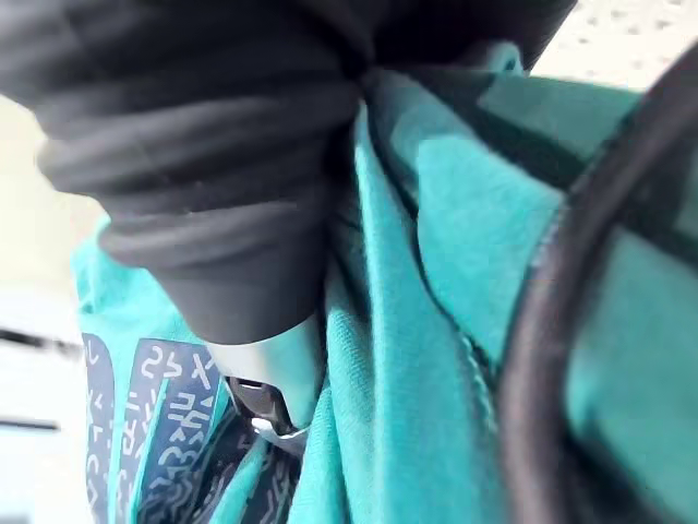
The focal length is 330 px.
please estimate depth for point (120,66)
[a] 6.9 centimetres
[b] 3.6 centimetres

[b] 3.6 centimetres

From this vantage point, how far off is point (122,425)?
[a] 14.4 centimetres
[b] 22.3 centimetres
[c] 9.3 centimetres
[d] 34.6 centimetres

[c] 9.3 centimetres

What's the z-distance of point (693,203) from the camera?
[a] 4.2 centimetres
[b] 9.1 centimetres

[a] 4.2 centimetres

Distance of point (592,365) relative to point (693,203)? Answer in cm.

2.4 centimetres

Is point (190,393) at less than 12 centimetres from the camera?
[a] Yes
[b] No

[a] Yes

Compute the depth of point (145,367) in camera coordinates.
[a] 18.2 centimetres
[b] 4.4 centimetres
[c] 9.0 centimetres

[c] 9.0 centimetres

